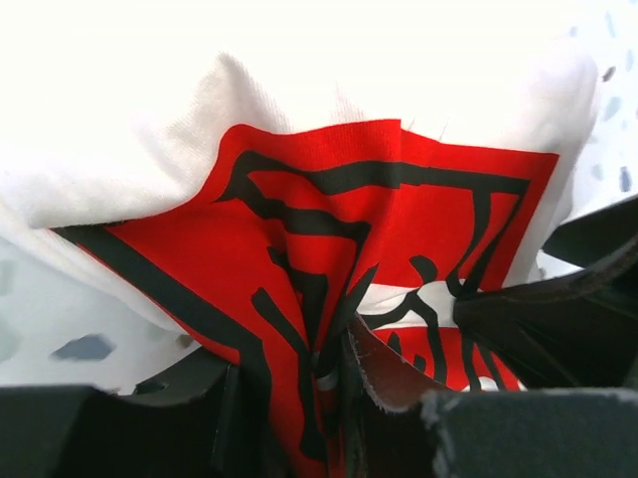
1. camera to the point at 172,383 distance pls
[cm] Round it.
roughly 7 cm
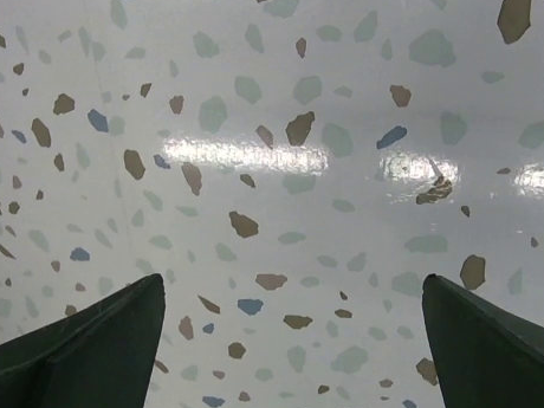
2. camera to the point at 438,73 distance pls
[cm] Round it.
roughly 20 cm
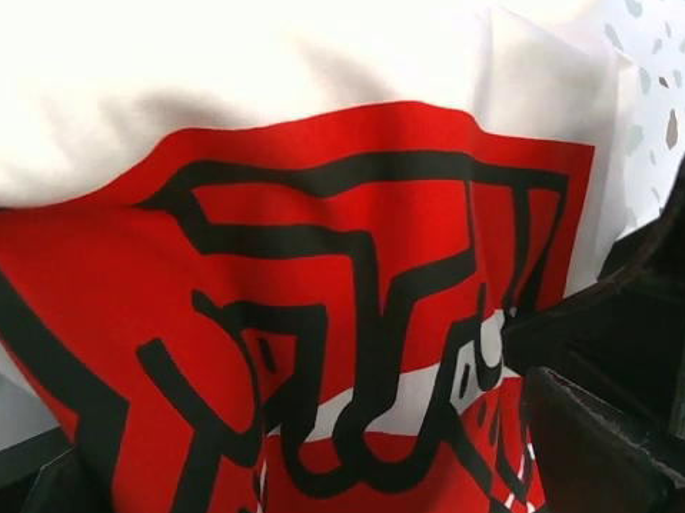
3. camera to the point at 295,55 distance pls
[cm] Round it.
roughly 12 cm
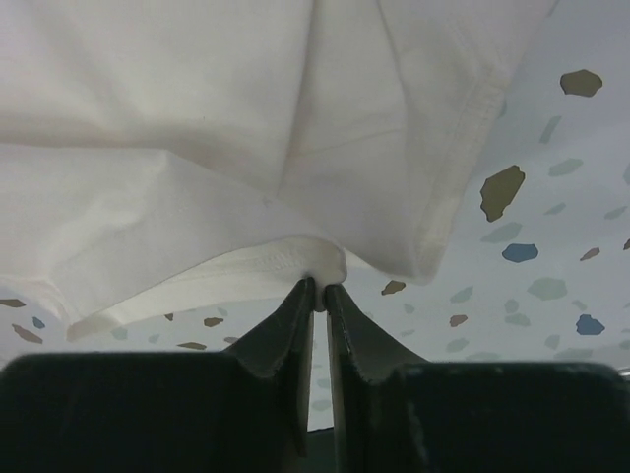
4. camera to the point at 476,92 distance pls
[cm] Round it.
roughly 13 cm
